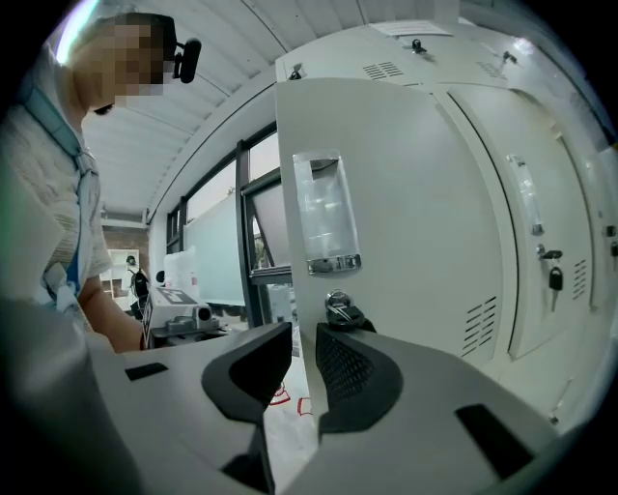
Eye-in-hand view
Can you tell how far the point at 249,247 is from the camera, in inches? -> 50.2
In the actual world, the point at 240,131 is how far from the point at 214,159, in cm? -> 57.0
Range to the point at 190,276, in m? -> 0.935
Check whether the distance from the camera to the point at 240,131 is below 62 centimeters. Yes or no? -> No.
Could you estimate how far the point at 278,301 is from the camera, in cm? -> 136.5
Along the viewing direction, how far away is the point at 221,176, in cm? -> 166.8
